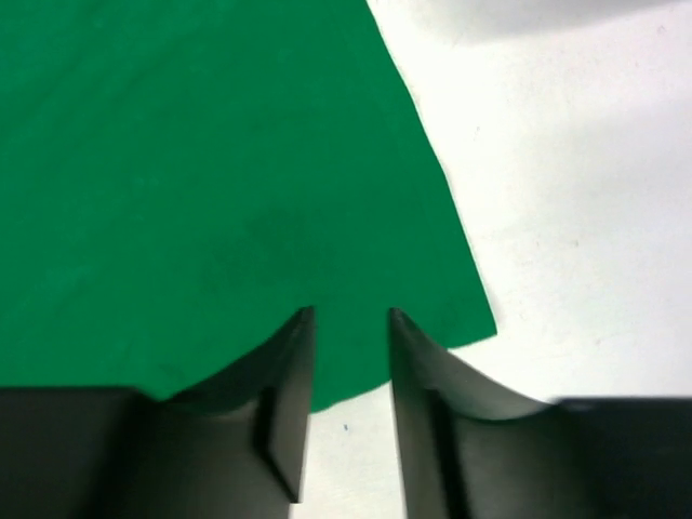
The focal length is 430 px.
Where does the green cloth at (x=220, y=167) sit laterally compared with the fingertips?
0.078m to the left.
Along the approach direction, how far is the green cloth past the fingertips?
Roughly 0.122m.
